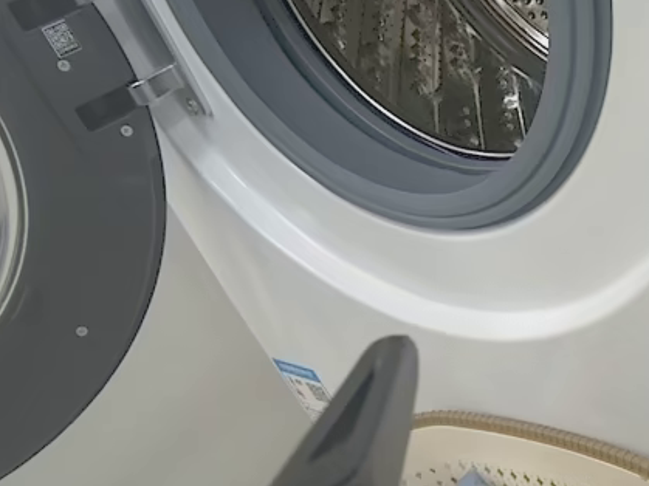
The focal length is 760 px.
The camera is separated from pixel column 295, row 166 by 59.5 centimetres.
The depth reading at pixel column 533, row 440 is 53.9 centimetres.
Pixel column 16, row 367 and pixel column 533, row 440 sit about 37.5 centimetres from each other.
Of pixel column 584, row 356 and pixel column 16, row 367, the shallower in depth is pixel column 584, row 356.
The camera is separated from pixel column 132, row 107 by 61.3 centimetres.
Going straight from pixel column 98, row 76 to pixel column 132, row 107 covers 3.0 centimetres.
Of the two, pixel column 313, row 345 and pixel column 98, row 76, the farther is pixel column 313, row 345.
